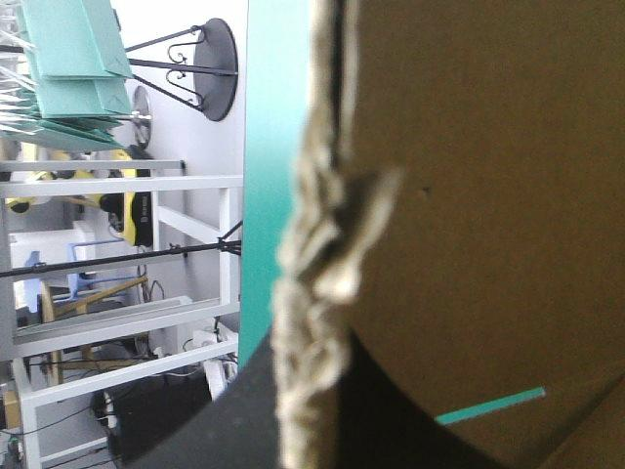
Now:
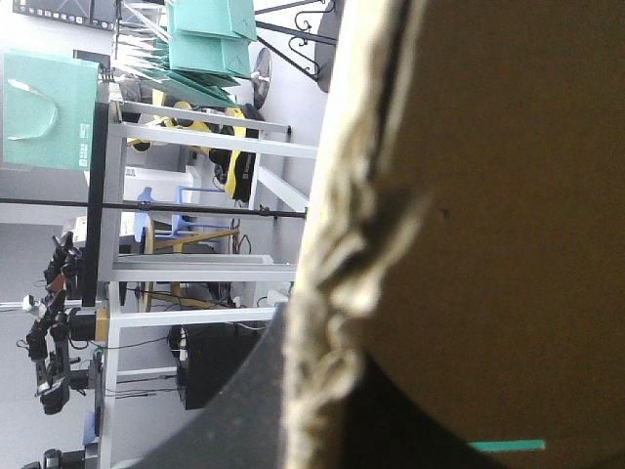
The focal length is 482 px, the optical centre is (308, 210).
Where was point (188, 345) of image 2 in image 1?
[116, 409]
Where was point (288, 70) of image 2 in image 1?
[170, 105]
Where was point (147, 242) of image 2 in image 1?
[46, 310]
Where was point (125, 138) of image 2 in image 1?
[3, 199]
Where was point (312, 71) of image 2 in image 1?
[196, 102]
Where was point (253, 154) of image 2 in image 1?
[148, 194]
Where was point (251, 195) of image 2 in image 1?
[154, 238]
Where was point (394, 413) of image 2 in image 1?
on the gripper
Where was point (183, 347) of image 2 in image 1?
[110, 413]
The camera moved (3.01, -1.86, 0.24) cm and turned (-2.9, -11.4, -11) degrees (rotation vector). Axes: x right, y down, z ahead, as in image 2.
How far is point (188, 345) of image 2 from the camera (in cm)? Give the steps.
In image 1: (116, 409)
Lens distortion: small
Without the rotation = (116, 409) rotated by (2.9, 11.4, 11) degrees = (193, 342)
Parallax in x = 193 − 188 = 5 px, too small to triangulate
Depth by eye ≈ 229.7 cm
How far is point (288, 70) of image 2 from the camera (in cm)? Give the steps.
In image 1: (170, 105)
Lens distortion: small
Without the rotation = (170, 105) rotated by (2.9, 11.4, 11) degrees = (292, 68)
Parallax in x = 292 − 288 = 4 px, too small to triangulate
Depth by eye ≈ 303.4 cm
